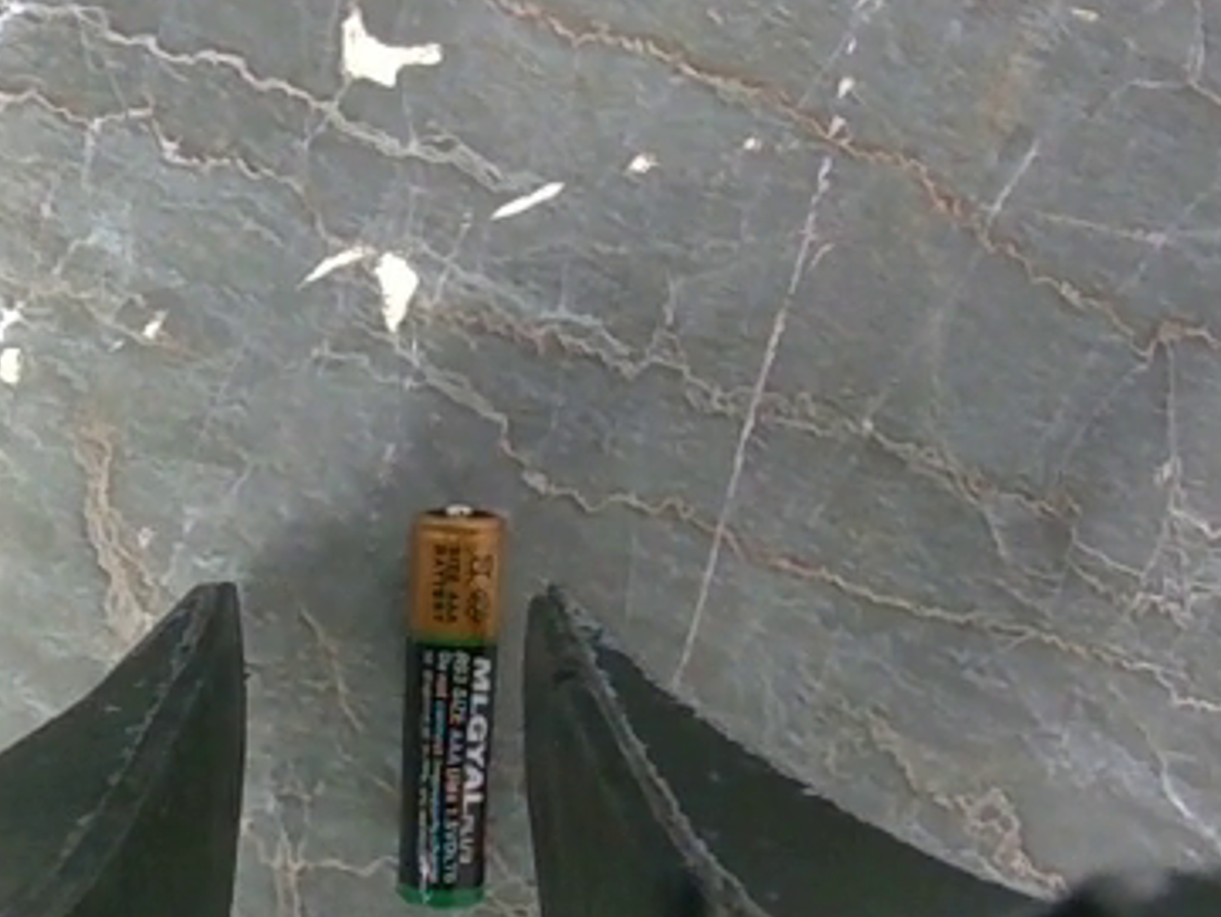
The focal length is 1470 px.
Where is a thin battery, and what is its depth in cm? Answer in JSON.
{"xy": [461, 536], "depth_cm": 15.9}
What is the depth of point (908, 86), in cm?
16.3
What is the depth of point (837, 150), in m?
0.163
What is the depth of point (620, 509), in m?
0.164
